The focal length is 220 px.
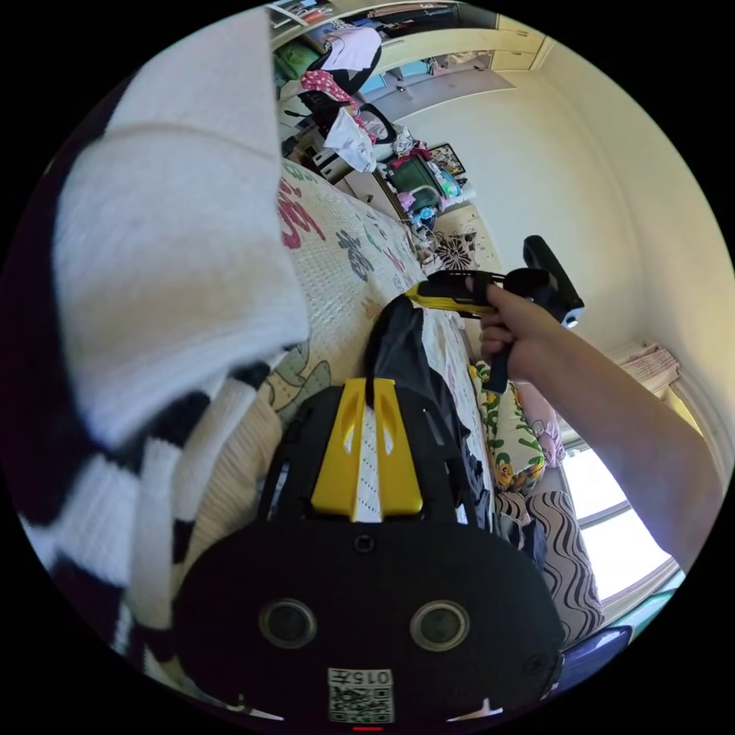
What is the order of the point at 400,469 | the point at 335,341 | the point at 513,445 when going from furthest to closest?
the point at 513,445, the point at 335,341, the point at 400,469

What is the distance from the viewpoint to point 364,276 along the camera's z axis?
0.330 m

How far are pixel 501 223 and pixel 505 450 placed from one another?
87.61 inches

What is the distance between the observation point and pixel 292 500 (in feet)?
0.198

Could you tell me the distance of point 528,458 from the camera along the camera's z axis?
43.76 inches

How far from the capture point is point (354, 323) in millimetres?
250

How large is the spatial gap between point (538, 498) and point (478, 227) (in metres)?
2.485

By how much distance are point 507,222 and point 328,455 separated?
272.7 centimetres

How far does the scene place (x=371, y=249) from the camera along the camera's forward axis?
42.2 cm

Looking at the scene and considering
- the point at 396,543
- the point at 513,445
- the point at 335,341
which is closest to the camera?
the point at 396,543

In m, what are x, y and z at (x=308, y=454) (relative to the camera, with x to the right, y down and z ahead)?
(-0.023, 0.030, 0.076)

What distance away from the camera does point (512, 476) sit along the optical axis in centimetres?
131.3

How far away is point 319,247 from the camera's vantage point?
0.788 ft

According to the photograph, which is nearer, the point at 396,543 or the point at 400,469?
the point at 396,543

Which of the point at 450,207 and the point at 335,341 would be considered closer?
the point at 335,341

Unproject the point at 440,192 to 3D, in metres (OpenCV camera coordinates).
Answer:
(0.619, -1.585, 1.411)

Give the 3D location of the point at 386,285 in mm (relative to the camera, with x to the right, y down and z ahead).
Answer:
(33, -177, 407)

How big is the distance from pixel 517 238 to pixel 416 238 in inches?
52.51

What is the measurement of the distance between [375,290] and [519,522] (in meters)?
1.359

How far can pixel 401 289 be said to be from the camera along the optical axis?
0.499m

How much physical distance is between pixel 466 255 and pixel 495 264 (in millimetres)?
517

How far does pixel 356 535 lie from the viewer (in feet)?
0.156

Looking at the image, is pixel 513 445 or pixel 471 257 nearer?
pixel 513 445
